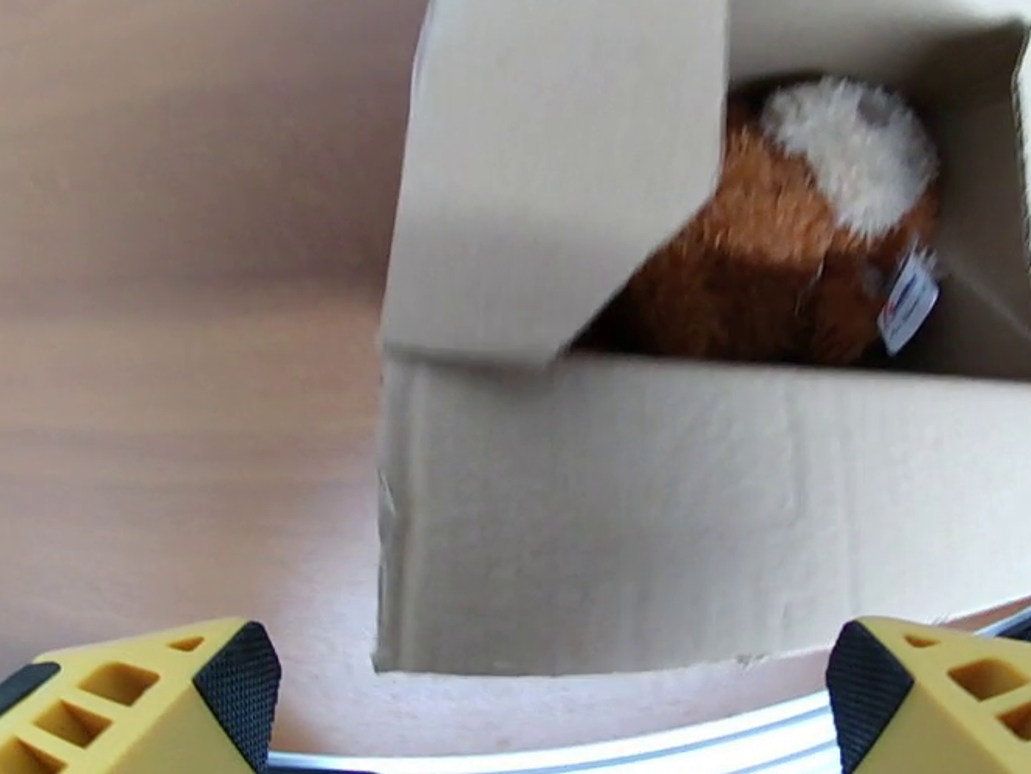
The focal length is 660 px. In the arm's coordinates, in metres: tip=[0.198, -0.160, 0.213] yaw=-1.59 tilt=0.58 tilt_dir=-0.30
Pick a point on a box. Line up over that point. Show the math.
Box: at (593, 512)
Where the gripper would land: (531, 575)
Error right in the picture ~ 0.015 m
Error up in the picture ~ 0.013 m
Picture right, in the arm's axes = (cos(yaw), sin(yaw)) = (cos(-1.59), sin(-1.59)) = (-0.019, -1.000)
Picture up, in the arm's axes = (-sin(yaw), cos(yaw)) = (1.000, -0.019)
Move = error right * picture right + error up * picture up = 0.015 * (-0.019, -1.000) + 0.013 * (1.000, -0.019) = (0.013, -0.015) m
Target = tip + move = (0.198, -0.160) + (0.013, -0.015) = (0.211, -0.175) m
Length of the move = sqrt(0.013**2 + (-0.015)**2) = 0.01985 m
Lined up before moving (within 0.02 m)? 0.01985 < 0.02, so yes
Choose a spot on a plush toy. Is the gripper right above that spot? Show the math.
Plush toy: at (778, 275)
Where the gripper would land: (531, 575)
Error right in the picture ~ 0.103 m
Error up in the picture ~ 0.079 m
Picture right, in the arm's axes = (cos(yaw), sin(yaw)) = (cos(-1.59), sin(-1.59)) = (-0.019, -1.000)
Picture up, in the arm's axes = (-sin(yaw), cos(yaw)) = (1.000, -0.019)
Move = error right * picture right + error up * picture up = 0.103 * (-0.019, -1.000) + 0.079 * (1.000, -0.019) = (0.077, -0.105) m
Target = tip + move = (0.198, -0.160) + (0.077, -0.105) = (0.275, -0.265) m
Length of the move = sqrt(0.077**2 + (-0.105)**2) = 0.130 m
Lined up (within 0.02 m)? 0.130 >= 0.02, so no
